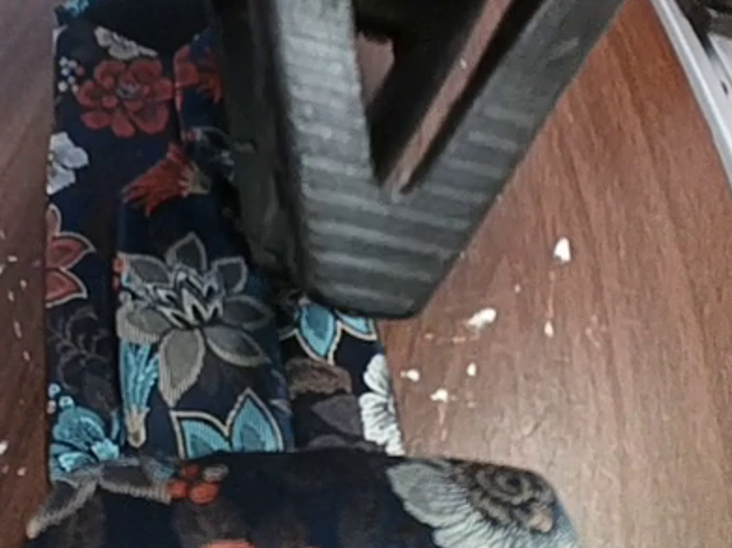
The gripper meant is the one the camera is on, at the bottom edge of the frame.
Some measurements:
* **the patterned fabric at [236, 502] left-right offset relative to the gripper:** left 5 mm
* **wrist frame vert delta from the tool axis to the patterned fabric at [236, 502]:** up 39 mm
